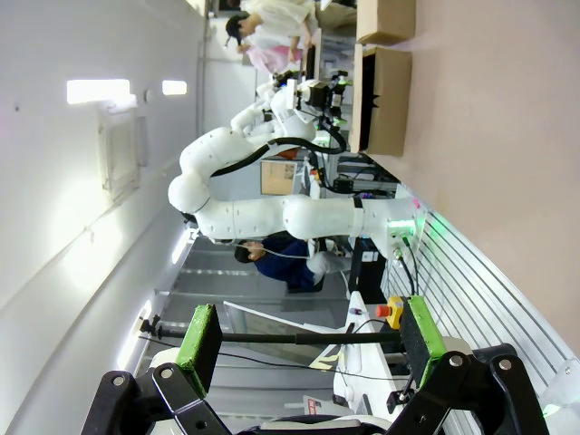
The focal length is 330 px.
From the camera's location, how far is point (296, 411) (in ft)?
9.62

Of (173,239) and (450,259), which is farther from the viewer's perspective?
(173,239)

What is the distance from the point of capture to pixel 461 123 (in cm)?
46.5

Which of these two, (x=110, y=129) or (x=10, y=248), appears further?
(x=110, y=129)

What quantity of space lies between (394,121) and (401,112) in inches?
1.01

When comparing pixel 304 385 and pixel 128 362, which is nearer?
pixel 128 362

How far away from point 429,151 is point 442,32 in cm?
23.4

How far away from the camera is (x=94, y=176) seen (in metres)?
2.31

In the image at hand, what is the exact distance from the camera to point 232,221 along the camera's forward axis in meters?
0.92

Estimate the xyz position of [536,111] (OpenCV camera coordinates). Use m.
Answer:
(0.287, -0.130, 0.293)

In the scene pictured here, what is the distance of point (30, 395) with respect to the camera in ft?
4.64

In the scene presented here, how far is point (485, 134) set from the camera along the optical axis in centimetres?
40.4

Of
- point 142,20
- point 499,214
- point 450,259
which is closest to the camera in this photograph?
point 499,214

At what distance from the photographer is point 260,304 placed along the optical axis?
4.23m

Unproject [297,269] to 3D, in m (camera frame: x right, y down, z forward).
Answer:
(0.071, 0.425, 3.060)

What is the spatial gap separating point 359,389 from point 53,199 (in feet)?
6.91

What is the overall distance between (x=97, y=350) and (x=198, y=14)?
4848 millimetres

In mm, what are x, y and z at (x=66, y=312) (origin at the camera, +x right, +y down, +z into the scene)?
(-1588, 627, 1919)

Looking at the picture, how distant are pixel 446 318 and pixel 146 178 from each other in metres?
3.30

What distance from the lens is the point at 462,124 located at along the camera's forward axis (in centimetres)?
46.5

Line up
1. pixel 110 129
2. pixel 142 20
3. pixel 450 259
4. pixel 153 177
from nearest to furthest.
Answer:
pixel 450 259
pixel 110 129
pixel 142 20
pixel 153 177

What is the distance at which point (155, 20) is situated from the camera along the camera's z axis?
3037mm

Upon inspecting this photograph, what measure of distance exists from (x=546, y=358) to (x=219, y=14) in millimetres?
5806
